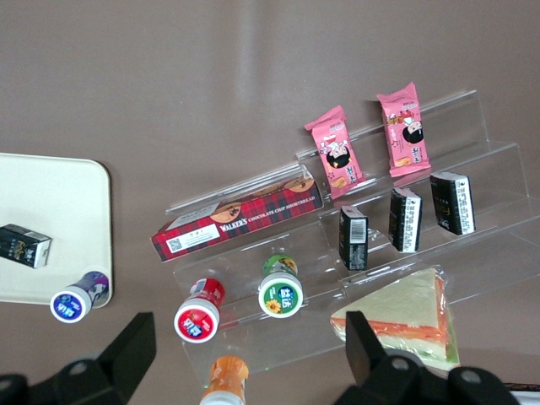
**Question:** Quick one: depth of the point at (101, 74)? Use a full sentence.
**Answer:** The distance from the camera to the point at (101, 74) is 51.1 centimeters.

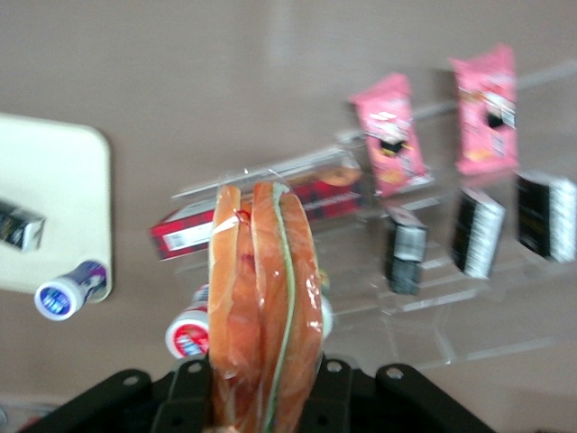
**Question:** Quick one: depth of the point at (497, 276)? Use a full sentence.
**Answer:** The distance from the camera to the point at (497, 276) is 47.7 centimeters.

